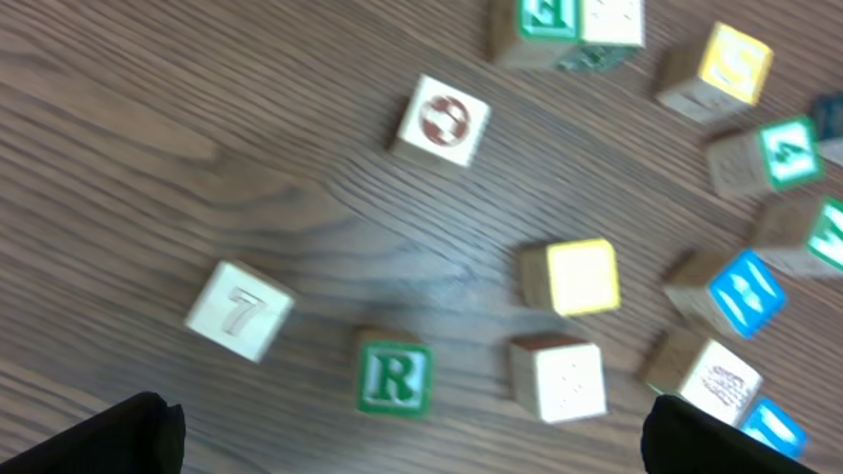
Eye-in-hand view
- end effector tip to the green-bordered cube seen at 763,162 distance: 22.6 cm
- lateral correction for the blue-faced cube seen at 726,293: right: 15.2 cm
- axial distance tip to the blue-faced cube seen at 726,293: 11.1 cm
